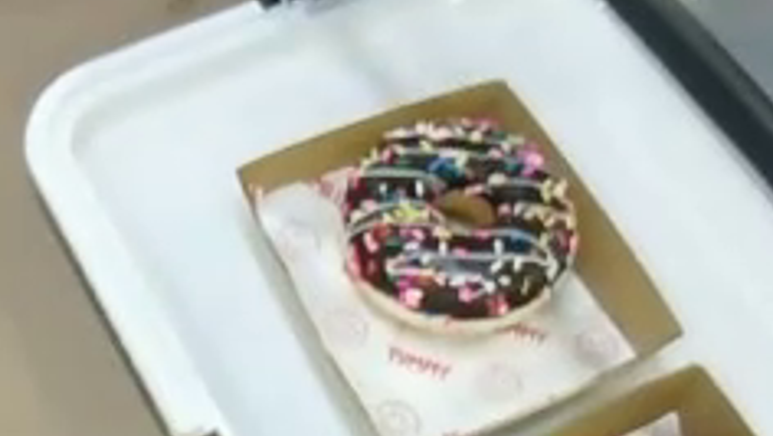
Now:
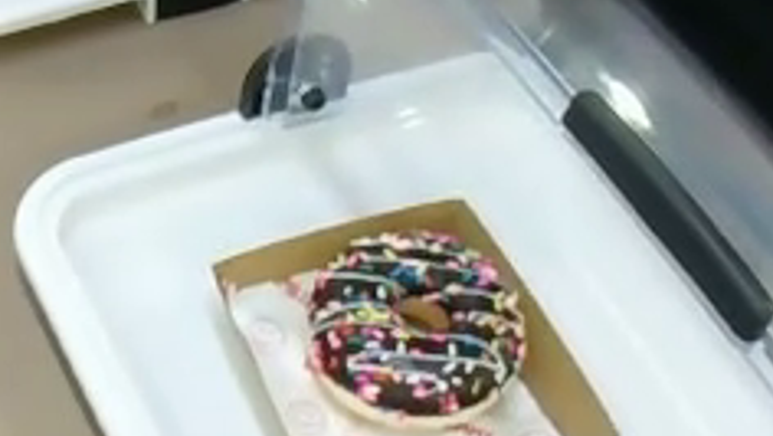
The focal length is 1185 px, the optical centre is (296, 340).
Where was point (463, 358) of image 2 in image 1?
[510, 255]
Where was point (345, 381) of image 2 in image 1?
[385, 287]
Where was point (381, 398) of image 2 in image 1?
[425, 303]
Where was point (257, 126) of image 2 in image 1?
[277, 15]
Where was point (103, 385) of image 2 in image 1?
[125, 307]
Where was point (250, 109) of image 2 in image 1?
out of view
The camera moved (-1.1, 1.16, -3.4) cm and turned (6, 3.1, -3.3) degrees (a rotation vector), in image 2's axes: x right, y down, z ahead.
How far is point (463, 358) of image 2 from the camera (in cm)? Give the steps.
Match in image 1: (510, 255)
Lens distortion: small
Without the rotation = (510, 255) rotated by (-6, -3.1, 3.3) degrees = (445, 390)
Shift in y = 390 - 358 = 32 px
Pixels from centre = 390 - 340 = 50 px
Depth = (focal length · move down - pixels from centre · move ahead) / shift = (1185 · 1.16 - 50 · (-3.4)) / 32 = (1374.6 - (-170)) / 32 = 1544.6 / 32 = 48.3 cm
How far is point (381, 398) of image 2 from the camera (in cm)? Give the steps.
Match in image 1: (425, 303)
Lens distortion: small
Without the rotation = (425, 303) rotated by (-6, -3.1, 3.3) degrees = (359, 433)
Shift in y = 433 - 398 = 35 px
Pixels from centre = 433 - 340 = 93 px
Depth = (focal length · move down - pixels from centre · move ahead) / shift = (1185 · 1.16 - 93 · (-3.4)) / 35 = (1374.6 - (-316.2)) / 35 = 1690.8 / 35 = 48.3 cm
